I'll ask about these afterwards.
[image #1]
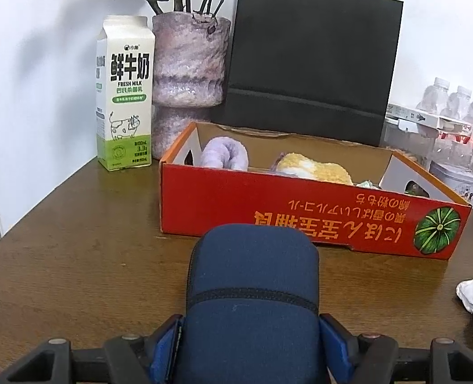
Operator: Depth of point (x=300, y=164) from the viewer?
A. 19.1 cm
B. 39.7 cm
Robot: B.
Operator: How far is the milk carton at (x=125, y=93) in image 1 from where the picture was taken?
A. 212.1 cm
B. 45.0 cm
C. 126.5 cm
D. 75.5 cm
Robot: B.
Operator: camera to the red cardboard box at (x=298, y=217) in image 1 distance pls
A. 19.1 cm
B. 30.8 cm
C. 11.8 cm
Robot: B.
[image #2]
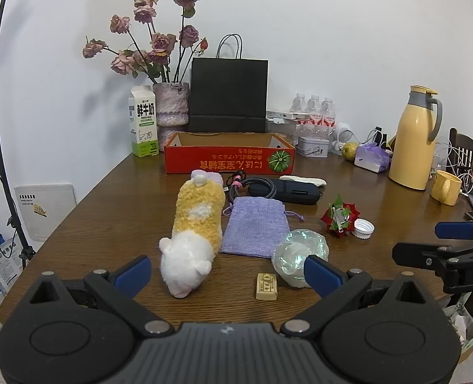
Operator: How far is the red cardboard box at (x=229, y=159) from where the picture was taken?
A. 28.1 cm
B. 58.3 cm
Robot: B.
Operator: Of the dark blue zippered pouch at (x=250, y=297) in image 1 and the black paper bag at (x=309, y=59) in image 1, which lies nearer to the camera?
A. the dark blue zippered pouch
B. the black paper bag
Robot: A.
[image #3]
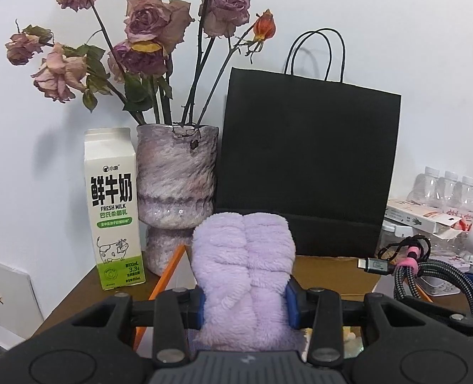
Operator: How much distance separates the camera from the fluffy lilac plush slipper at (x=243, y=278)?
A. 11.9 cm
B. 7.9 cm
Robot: A.
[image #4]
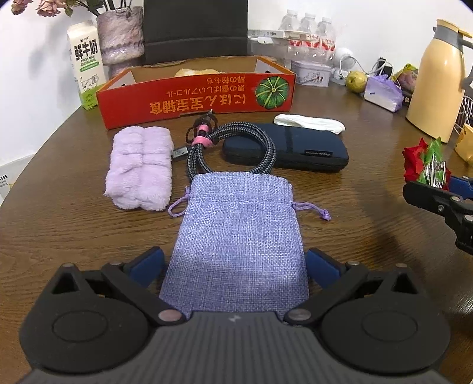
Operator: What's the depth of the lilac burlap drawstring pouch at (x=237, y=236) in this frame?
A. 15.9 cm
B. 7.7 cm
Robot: A.
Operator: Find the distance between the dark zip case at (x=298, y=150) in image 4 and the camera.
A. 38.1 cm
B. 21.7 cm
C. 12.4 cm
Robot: B.
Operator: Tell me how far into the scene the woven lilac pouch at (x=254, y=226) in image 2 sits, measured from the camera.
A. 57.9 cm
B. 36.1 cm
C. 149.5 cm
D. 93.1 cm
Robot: B.
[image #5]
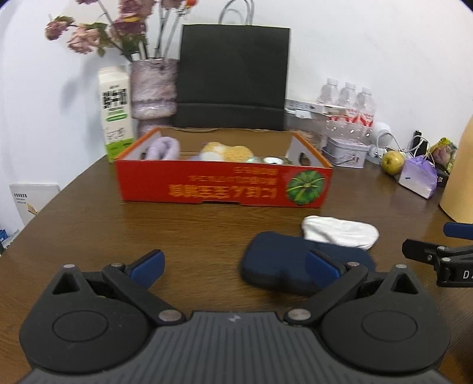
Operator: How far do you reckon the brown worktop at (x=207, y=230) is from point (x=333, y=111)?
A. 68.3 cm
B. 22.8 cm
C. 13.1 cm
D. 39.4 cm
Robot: D.
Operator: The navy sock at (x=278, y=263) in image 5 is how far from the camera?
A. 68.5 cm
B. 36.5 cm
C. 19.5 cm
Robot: C.
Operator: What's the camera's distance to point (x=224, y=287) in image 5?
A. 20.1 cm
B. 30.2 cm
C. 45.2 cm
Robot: A.
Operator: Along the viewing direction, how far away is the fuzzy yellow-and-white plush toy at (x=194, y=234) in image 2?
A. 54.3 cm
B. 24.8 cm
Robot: B.
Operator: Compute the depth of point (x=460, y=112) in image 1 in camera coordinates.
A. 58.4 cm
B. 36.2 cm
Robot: A.
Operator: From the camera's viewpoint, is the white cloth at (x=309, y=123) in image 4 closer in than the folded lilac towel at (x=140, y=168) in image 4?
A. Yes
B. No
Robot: B.
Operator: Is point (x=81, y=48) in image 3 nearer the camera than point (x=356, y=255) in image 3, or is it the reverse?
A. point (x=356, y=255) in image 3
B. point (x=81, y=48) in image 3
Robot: B.
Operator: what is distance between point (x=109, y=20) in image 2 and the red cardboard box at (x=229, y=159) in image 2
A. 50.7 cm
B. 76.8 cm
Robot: B.
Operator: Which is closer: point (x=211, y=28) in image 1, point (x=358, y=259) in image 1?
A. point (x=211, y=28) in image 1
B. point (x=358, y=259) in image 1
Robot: B.
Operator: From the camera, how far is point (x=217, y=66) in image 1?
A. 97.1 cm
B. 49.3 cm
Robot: B.
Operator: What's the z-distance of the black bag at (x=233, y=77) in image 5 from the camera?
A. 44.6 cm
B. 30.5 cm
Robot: A.
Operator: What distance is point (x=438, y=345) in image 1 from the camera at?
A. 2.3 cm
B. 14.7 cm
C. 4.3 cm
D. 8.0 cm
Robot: D.
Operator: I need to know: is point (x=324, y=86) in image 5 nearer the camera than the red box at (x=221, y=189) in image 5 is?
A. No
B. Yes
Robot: A.
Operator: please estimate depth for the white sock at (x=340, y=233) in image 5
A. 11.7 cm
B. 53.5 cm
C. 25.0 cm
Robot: C.
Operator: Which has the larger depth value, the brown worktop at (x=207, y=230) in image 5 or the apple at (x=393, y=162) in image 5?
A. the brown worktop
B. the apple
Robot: B.
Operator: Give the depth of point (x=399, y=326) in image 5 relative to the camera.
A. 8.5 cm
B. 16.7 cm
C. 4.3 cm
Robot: C.
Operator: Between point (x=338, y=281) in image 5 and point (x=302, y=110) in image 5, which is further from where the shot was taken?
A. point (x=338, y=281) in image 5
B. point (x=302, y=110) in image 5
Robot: B.
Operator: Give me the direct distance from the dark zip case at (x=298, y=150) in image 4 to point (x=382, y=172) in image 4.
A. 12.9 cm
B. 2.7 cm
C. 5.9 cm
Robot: A.
